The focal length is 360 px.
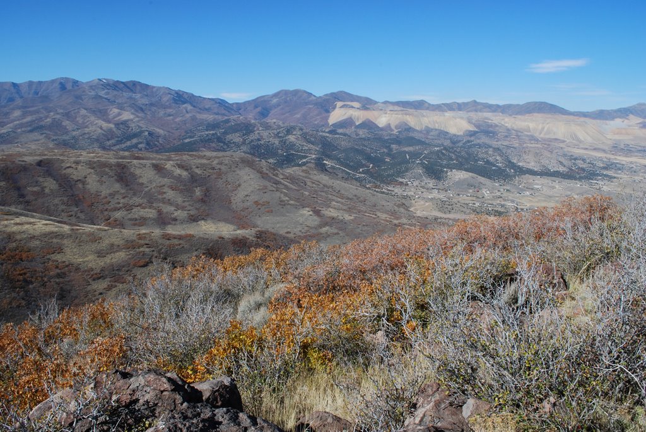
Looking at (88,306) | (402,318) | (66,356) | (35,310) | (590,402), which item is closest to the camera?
(590,402)

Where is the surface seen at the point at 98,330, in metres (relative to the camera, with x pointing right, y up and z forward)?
(-6.08, -3.11, 9.68)

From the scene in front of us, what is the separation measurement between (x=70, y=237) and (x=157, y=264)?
8.69 m

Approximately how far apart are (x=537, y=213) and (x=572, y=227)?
10.3 ft

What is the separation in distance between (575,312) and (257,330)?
455cm

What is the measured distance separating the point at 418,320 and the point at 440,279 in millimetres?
1024

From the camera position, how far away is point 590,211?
1068 centimetres

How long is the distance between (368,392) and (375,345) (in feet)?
4.88

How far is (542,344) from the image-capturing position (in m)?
2.94

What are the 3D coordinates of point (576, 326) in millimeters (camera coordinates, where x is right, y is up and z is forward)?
(2357, -1031, 3314)

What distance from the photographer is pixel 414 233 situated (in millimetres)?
13320

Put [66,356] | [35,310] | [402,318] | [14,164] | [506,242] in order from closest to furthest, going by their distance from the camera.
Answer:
[402,318], [66,356], [506,242], [35,310], [14,164]

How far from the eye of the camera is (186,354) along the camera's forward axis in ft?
17.3

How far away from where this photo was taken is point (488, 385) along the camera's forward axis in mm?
3092

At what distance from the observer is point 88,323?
1040 cm

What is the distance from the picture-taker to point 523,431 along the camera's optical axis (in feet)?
8.58

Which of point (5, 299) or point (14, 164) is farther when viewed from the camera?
point (14, 164)

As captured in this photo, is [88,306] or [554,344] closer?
[554,344]

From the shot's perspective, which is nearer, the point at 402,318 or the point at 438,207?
the point at 402,318

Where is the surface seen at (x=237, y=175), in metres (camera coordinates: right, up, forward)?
(-15.71, 7.54, 65.62)

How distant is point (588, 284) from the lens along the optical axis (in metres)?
5.79

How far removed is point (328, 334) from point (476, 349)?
2.51 meters

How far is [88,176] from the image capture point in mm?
55938
